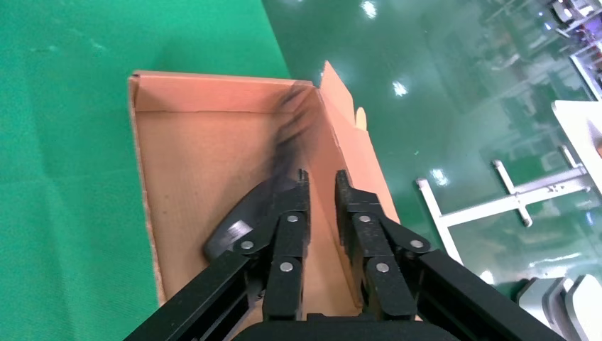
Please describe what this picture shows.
A black two-fingered gripper is positioned over an open cardboard box containing a blurred dark object, with a green surface beneath the box and a shiny green floor with white metal framework in the background.
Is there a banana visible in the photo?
No, there is not.
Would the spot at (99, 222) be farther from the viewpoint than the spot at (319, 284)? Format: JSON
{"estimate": false}
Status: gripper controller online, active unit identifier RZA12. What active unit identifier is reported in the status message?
The reported active unit identifier is RZA12.
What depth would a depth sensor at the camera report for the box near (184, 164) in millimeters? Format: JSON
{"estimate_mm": 313}
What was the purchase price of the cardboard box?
The price of the box cannot be determined from the photo.
